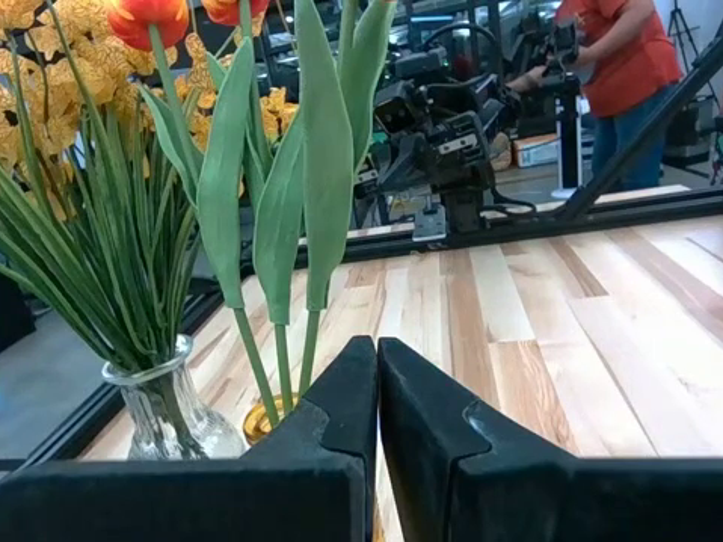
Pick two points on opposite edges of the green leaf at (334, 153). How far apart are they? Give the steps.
True span ≈ 1.5 cm
Endpoints: (304, 155), (352, 153)
Span in the image = √((352 - 304)² + (155 - 153)²) = 48 px
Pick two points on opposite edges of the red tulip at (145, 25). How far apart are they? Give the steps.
True span ≈ 3.1 cm
Endpoints: (109, 25), (187, 25)
Span in the image = 187 - 109 = 78 px
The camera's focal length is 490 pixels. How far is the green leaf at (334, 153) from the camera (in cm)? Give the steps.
Distance from the camera = focal length · true span / span in the image = 490 · 1.5 / 48 = 15.3 cm
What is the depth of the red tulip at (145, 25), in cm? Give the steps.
Distance from the camera = focal length · true span / span in the image = 490 · 3.1 / 78 = 19.5 cm
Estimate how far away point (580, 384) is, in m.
0.385
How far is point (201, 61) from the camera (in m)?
0.253
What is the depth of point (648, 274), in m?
0.536
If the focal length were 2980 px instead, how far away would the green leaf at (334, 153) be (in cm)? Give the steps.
Distance from the camera = focal length · true span / span in the image = 2980 · 1.5 / 48 = 93.1 cm
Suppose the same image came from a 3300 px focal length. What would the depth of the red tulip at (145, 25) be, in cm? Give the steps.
Distance from the camera = focal length · true span / span in the image = 3300 · 3.1 / 78 = 131.2 cm
